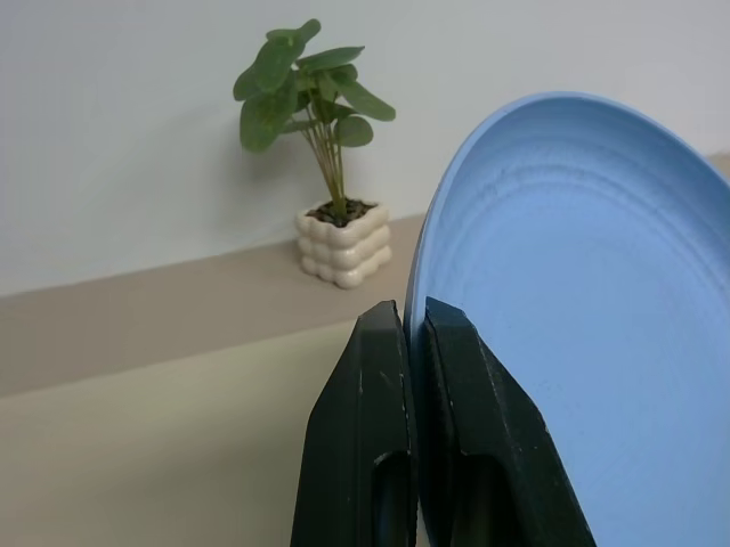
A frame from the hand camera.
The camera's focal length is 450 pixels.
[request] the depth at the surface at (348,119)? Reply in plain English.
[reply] From the viewpoint of this photo, the surface at (348,119) is 474 millimetres away.
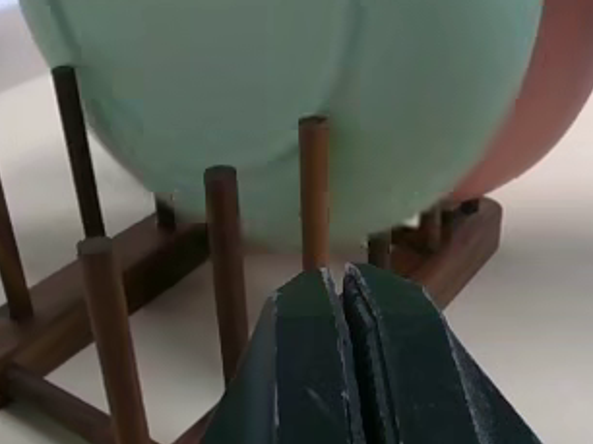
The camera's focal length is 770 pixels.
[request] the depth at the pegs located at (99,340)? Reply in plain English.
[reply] From the viewpoint of this photo, the pegs located at (99,340) is 155 millimetres away.
